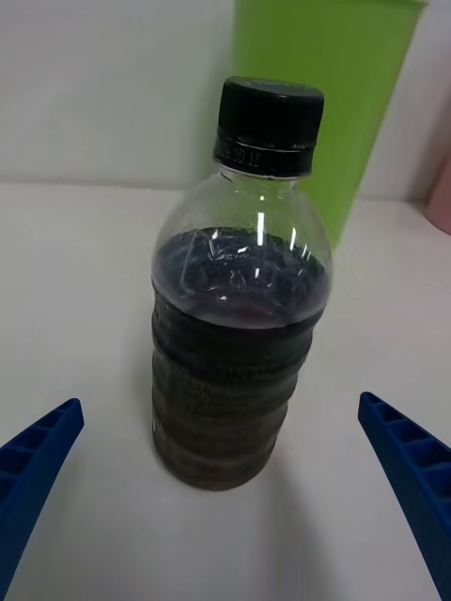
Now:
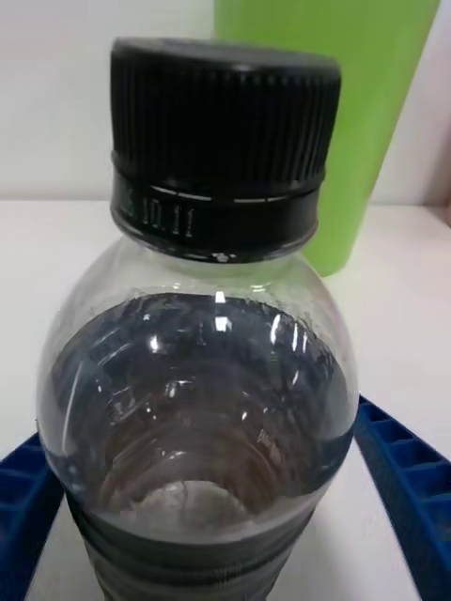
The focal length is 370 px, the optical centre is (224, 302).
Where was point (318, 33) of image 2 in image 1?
[317, 56]
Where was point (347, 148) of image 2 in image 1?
[338, 147]
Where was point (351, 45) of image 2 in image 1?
[343, 66]
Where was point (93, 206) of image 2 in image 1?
[117, 193]
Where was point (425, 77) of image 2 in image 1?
[408, 89]
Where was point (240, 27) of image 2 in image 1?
[255, 48]
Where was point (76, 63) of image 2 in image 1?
[110, 68]
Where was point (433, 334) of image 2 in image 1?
[406, 302]
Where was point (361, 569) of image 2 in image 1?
[340, 448]
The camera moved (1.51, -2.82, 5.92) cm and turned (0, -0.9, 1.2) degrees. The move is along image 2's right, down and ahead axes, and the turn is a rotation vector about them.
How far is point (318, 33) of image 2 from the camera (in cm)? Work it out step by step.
In image 1: (317, 56)
Lens distortion: small
With the camera's turn undone = (317, 56) rotated by (0, 0.9, -1.2) degrees = (318, 53)
Parallax in y = 53 - 33 = 20 px
Pixels from centre = 53 - 302 = -249 px
Depth = (focal length * move down - pixels from centre * move ahead) / parallax = (370 * (-2.82) - (-249) * 5.92) / 20 = (-1043.4 - (-1474.08)) / 20 = 430.68 / 20 = 21.5 cm
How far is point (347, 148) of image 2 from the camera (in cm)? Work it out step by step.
In image 1: (338, 147)
Lens distortion: small
With the camera's turn undone = (338, 147) rotated by (0, 0.9, -1.2) degrees = (341, 144)
Parallax in x = 341 - 347 = -6 px, too small to triangulate
Depth by eye ~ 25.7 cm
